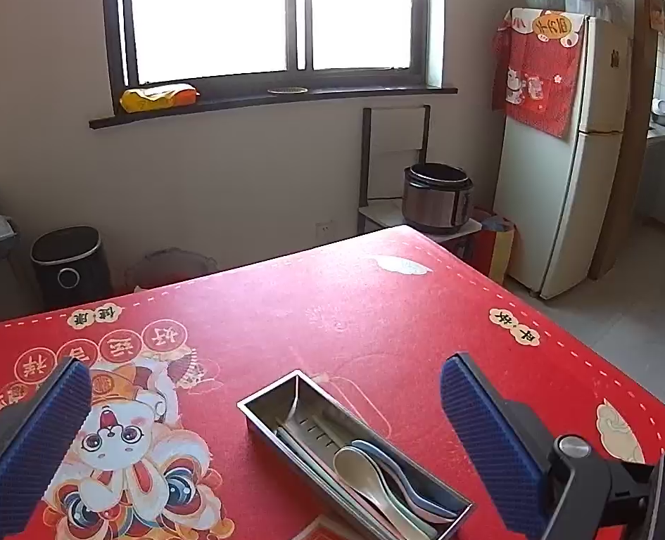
range to the point at (x=393, y=15) (m) = 1.70
range to the point at (x=560, y=88) (m) = 1.60
range to the point at (x=200, y=127) (m) = 1.34
range to the point at (x=91, y=48) (m) = 1.03
